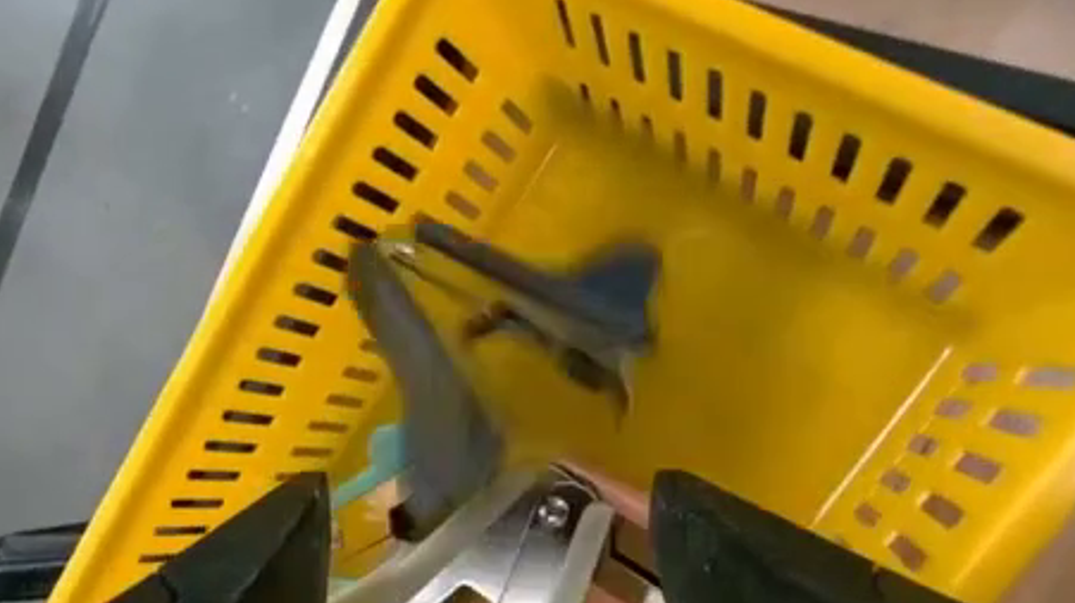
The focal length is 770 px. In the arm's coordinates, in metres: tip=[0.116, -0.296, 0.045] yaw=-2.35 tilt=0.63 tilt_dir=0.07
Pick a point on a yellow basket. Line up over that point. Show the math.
Yellow basket: pixel (904, 377)
Where the gripper would land: (570, 481)
Offset right in the image ≈ 0.052 m
Offset up in the image ≈ 0.018 m
Image right, in the arm's axes = (cos(yaw), sin(yaw)) = (cos(-2.35), sin(-2.35)) = (-0.703, -0.711)
Image up, in the arm's axes = (-sin(yaw), cos(yaw)) = (0.711, -0.703)
Move = offset right × image right + offset up × image up = 0.052 × (-0.703, -0.711) + 0.018 × (0.711, -0.703) = (-0.024, -0.050) m
Target = tip + move = (0.116, -0.296) + (-0.024, -0.050) = (0.092, -0.346) m
Length of the move = √((-0.024)² + (-0.050)²) = 0.055 m
Lined up to begin with (within 0.02 m)? 0.055 ≥ 0.02, so no
